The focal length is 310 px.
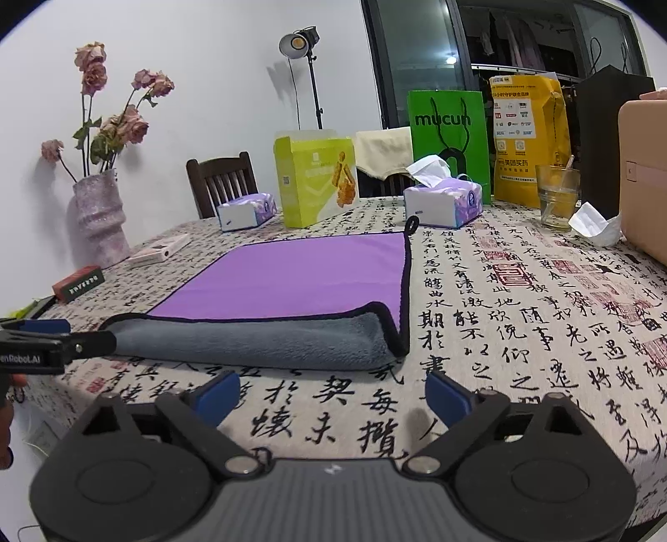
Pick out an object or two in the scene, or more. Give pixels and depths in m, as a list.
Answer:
- table [521, 325]: 0.211 m

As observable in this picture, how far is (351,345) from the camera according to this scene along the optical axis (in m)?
0.194

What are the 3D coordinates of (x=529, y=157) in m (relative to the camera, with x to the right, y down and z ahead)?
(0.425, -0.311, 0.529)

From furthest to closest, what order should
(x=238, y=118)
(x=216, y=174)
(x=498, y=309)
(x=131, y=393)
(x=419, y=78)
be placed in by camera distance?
1. (x=419, y=78)
2. (x=238, y=118)
3. (x=216, y=174)
4. (x=498, y=309)
5. (x=131, y=393)

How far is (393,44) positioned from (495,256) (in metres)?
2.194

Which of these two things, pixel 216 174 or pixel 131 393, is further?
pixel 216 174

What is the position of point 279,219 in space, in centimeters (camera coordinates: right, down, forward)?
(-13.6, -19.7, 73.4)

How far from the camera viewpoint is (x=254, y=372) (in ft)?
0.689

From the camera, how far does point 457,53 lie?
1516 mm

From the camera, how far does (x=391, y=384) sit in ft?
0.599

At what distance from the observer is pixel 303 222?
1.933ft

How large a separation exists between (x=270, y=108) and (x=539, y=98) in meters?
1.595

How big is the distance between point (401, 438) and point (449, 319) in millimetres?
122

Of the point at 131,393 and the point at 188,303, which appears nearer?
the point at 131,393

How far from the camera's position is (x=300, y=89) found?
1.644 meters

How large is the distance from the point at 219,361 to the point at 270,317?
7.1cm

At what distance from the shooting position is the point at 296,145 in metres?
0.524

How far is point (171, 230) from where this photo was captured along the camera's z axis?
931 mm
